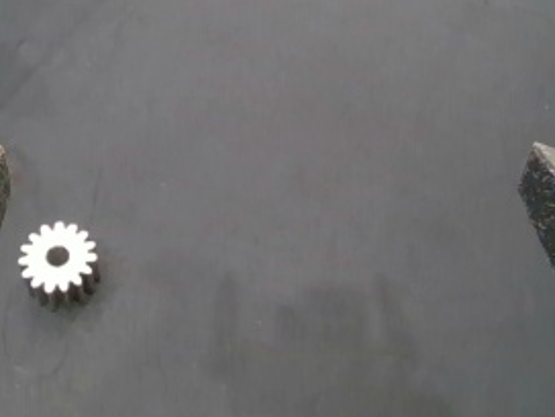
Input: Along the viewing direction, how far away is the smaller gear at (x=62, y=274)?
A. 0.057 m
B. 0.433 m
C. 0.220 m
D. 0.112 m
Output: B
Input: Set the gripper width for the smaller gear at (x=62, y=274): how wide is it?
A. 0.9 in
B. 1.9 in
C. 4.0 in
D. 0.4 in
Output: B
